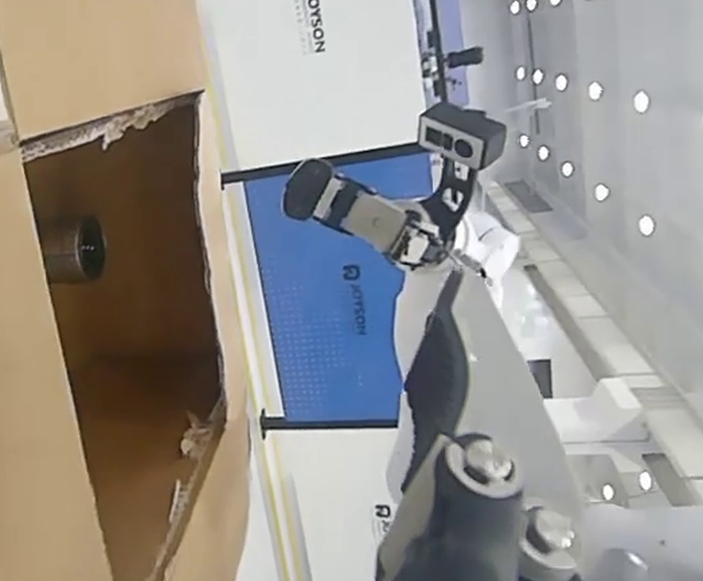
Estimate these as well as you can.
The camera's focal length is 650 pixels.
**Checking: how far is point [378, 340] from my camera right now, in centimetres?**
351.0 centimetres

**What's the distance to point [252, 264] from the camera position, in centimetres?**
334.6 centimetres

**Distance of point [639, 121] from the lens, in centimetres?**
703.8 centimetres

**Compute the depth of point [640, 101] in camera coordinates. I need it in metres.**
7.005 metres

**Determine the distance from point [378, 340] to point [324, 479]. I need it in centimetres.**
90.6 centimetres

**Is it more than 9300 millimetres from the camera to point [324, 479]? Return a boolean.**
False

